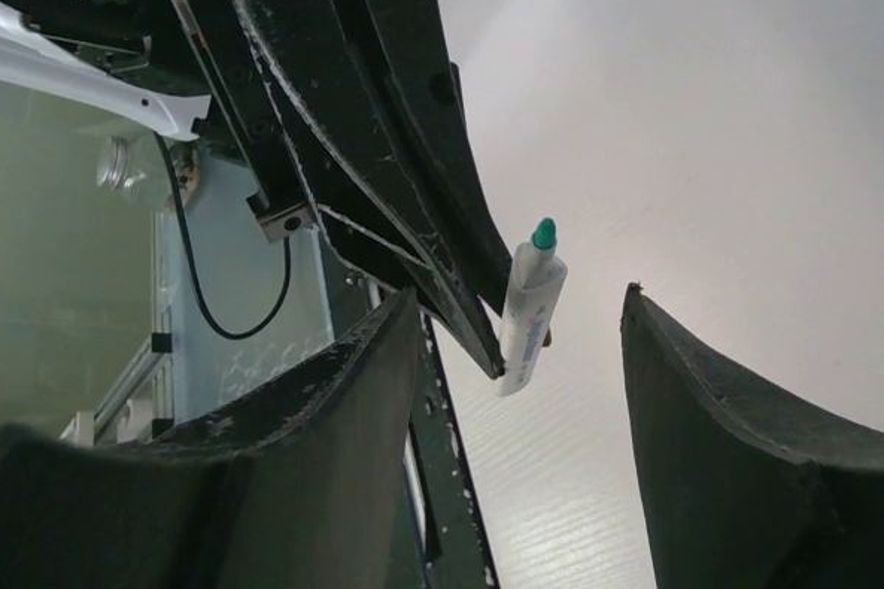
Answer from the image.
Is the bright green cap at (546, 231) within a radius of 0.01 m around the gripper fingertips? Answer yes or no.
No

